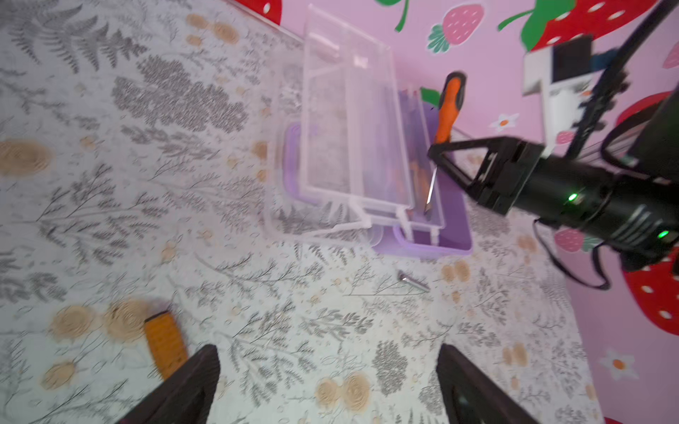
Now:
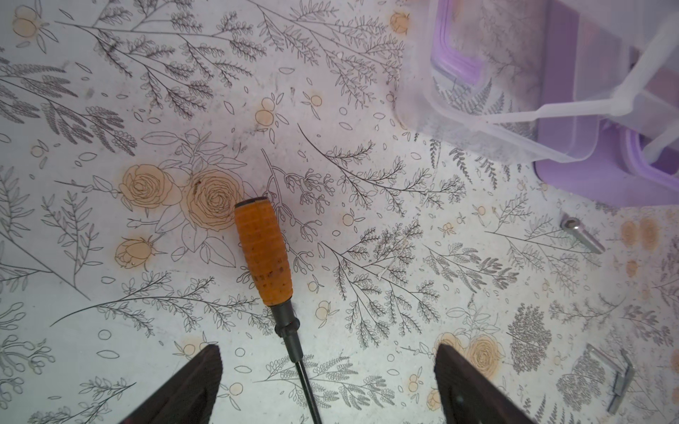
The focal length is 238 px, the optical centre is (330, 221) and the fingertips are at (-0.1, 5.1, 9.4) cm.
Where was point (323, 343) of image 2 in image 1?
[223, 411]
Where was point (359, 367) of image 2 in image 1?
out of view
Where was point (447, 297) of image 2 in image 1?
[320, 350]
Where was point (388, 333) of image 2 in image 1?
[276, 389]
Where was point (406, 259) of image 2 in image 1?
[285, 329]
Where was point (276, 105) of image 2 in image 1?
[177, 243]
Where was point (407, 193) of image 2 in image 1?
[280, 281]
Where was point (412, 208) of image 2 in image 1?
[285, 291]
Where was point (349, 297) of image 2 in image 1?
[242, 368]
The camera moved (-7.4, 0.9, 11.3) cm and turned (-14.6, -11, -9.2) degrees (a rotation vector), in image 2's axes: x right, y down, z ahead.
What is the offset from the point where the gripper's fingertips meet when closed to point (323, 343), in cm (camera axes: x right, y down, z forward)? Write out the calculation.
Same point in image 1: (223, 411)
Lens distortion: small
With the camera's turn undone = (223, 411) rotated by (14.6, 11, 9.2) degrees = (266, 307)
Disparity in x = 266 - 323 = -57 px
Pixels from centre = 266 - 330 = -64 px
Depth = (focal length · move right - pixels from centre · move ahead) / disparity = (238 · (-7.4) - (-64) · 11.3) / (-57) = (-1761.2 - (-723.2)) / (-57) = -1038 / (-57) = 18.2 cm
Right of the camera ≈ -0.5 cm
Down from the camera ≈ 8.7 cm
From the fingertips = (right, down, depth) - fingertips = (-0.5, 8.7, 18.2) - (-0.1, 5.1, 9.4) = (-0.4, 3.6, 8.8) cm
Between the fingers? no
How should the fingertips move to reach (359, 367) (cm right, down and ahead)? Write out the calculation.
Same point in image 1: out of view, so can't triangulate
Estimated depth ≈ 18.6 cm
Right of the camera ≈ 2.4 cm
Down from the camera ≈ 10.7 cm
From the fingertips = (right, down, depth) - fingertips = (2.4, 10.7, 18.6) - (-0.1, 5.1, 9.4) = (2.5, 5.6, 9.2) cm
Between the fingers? no
